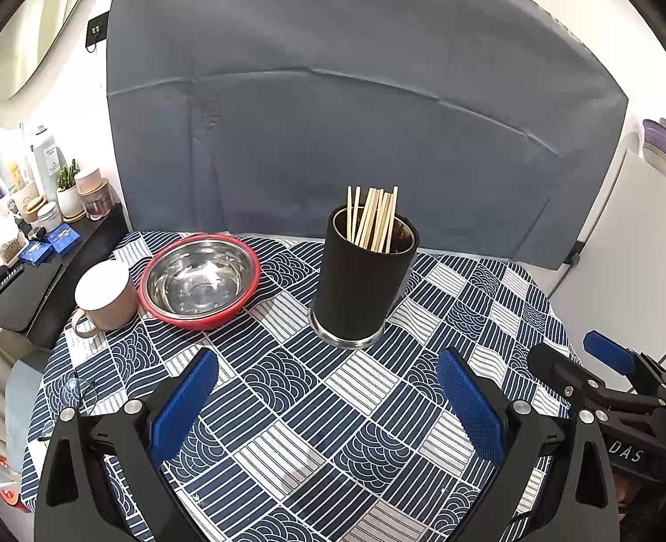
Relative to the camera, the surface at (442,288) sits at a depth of 498 mm.
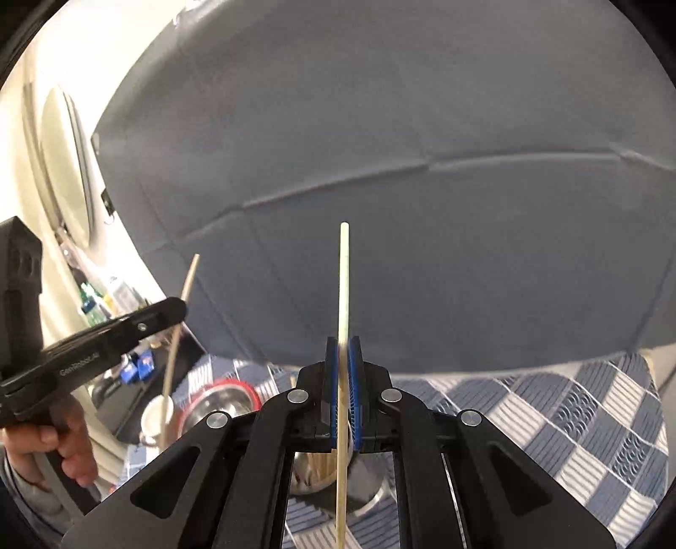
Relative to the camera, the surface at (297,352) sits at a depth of 446 mm.
